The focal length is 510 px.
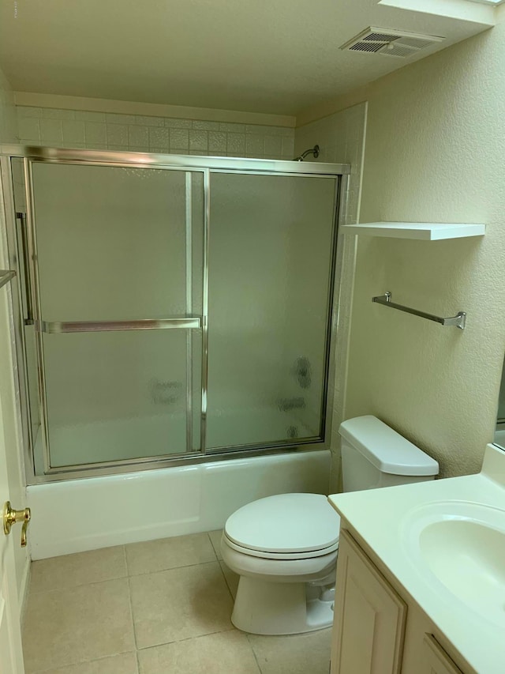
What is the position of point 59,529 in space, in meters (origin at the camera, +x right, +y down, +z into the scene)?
(-0.89, 0.88, 2.34)

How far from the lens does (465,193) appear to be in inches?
65.1

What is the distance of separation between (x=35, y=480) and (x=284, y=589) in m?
1.20

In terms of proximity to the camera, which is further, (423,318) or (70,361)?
(70,361)

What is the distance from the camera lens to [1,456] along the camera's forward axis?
1042mm

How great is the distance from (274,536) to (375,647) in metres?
0.66

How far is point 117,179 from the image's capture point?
2234mm

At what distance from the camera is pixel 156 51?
1847 millimetres

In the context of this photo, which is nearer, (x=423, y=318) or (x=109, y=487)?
(x=423, y=318)

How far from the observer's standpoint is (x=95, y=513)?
2389 millimetres

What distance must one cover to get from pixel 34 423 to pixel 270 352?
1.19 m

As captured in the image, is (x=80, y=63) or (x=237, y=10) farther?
(x=80, y=63)

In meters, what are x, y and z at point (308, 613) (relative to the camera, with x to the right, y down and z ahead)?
(0.22, 1.09, 2.01)

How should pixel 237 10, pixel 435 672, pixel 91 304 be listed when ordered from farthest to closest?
pixel 91 304, pixel 237 10, pixel 435 672

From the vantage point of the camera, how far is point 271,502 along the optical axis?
208 cm

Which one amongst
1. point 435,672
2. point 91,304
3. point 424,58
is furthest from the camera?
point 91,304

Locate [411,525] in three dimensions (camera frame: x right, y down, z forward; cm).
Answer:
(41, 48, 130)

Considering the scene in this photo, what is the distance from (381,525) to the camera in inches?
50.8

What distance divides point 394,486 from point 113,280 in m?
1.51

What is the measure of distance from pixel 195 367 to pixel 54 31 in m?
1.50

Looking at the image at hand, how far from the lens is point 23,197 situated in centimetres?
205

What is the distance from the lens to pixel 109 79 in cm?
225

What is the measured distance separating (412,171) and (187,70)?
0.99 meters
